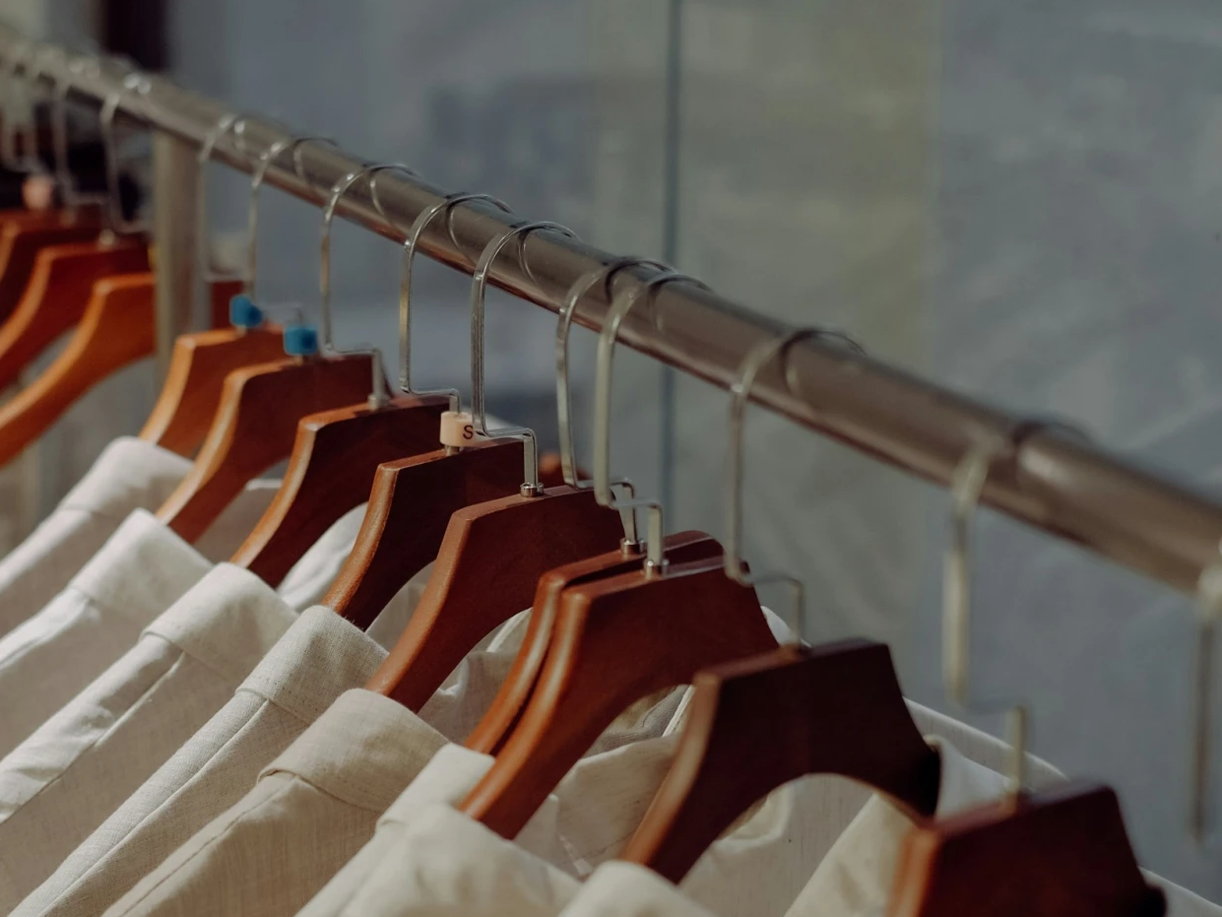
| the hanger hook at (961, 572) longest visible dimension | 3.9 inches. |
